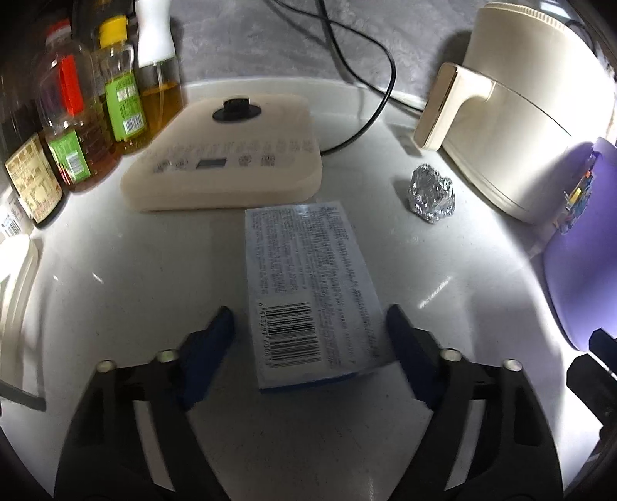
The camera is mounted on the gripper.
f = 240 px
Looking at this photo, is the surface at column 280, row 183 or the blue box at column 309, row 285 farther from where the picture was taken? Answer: the surface at column 280, row 183
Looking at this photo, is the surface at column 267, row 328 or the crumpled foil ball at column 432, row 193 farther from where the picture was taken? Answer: the crumpled foil ball at column 432, row 193
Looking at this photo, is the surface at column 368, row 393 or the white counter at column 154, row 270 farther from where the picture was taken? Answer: the white counter at column 154, row 270
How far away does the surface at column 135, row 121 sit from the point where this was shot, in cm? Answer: 20.2 centimeters
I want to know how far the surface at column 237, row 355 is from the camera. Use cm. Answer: 11.1 centimeters
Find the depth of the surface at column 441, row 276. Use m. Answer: 0.153 meters
